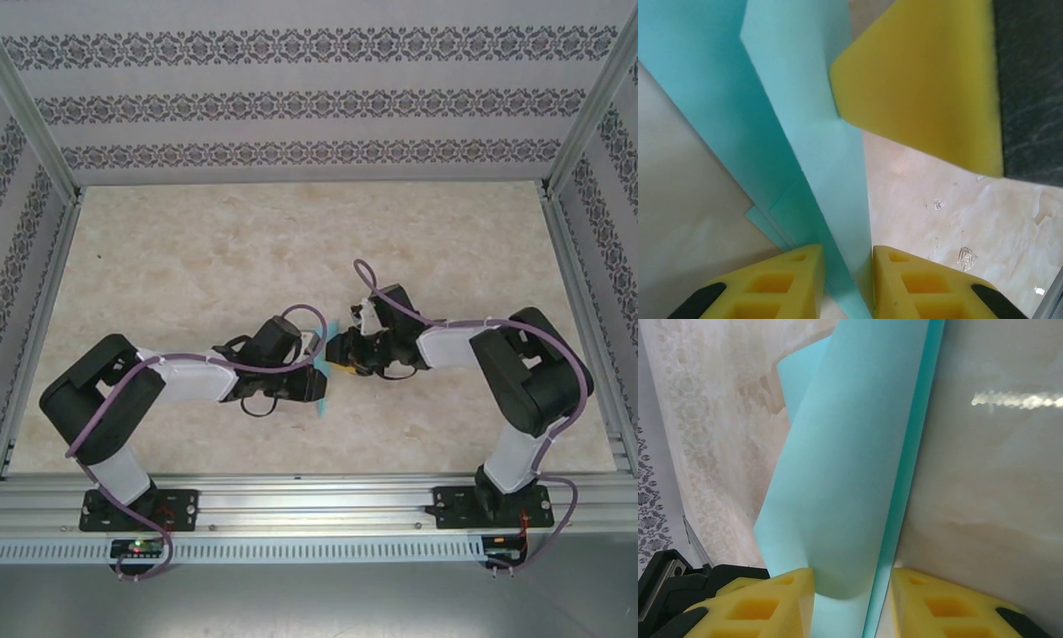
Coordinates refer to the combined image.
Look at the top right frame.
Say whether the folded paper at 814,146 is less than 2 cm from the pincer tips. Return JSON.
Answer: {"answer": false}
